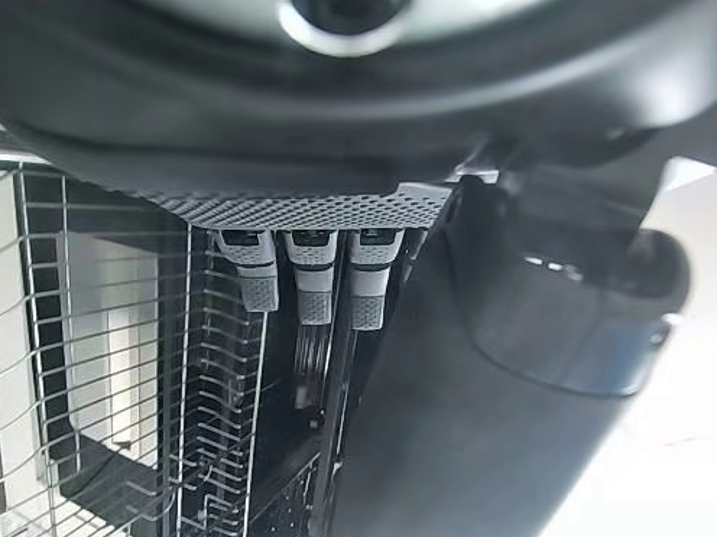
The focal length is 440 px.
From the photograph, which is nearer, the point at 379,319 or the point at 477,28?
the point at 477,28

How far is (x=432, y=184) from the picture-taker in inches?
3.71

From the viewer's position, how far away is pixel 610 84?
5.3 centimetres

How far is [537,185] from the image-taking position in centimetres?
6.1

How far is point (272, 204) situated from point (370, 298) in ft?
0.25

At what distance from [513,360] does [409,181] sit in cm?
3.2

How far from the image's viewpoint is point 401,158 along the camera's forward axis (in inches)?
2.50

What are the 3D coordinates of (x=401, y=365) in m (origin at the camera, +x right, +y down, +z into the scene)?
(0.007, 0.017, 0.073)

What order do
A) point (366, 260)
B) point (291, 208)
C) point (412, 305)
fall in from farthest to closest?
1. point (366, 260)
2. point (291, 208)
3. point (412, 305)

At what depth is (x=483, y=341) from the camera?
0.07 meters

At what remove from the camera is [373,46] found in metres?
0.05

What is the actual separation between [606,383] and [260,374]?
46.5 centimetres

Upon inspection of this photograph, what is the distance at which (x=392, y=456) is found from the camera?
77 mm

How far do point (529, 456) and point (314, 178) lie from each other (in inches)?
2.24

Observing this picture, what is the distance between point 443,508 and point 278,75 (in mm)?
74

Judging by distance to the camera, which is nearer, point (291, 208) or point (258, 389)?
point (291, 208)

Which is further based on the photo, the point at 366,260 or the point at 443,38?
the point at 366,260

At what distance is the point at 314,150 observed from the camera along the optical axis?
62 millimetres

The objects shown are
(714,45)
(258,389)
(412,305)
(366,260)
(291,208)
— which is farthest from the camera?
(258,389)

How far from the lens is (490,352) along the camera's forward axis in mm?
66

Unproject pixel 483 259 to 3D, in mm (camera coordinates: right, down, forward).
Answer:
(18, -1, 64)

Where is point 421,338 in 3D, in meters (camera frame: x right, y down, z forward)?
(0.010, 0.011, 0.070)

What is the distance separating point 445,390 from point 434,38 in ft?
0.16
